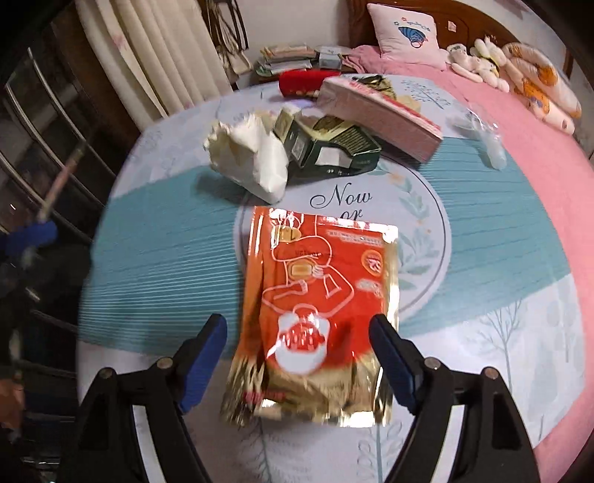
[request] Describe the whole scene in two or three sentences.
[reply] A black and blue gripper reaches over a table covered with a white and teal leaf-patterned cloth, where a foil packet lies near some boxes and a crumpled white item. Behind the table is a bed with pink bedding, a pillow and plush toys. A pale curtain hangs at the upper left, near a stack of papers or books.
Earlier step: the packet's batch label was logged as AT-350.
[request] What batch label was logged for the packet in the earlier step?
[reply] AT-350
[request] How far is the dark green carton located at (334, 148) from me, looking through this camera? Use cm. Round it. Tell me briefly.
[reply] Looks like 19 centimetres.
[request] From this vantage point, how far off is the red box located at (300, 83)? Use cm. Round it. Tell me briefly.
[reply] 27 centimetres.
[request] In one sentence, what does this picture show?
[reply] A two-fingered gripper is held over a shiny packet on a cloth-covered table, with a bed behind it.
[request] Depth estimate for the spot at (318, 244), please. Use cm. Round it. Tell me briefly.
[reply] Looks like 16 centimetres.
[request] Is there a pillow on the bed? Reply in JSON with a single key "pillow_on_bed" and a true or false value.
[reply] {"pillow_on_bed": true}
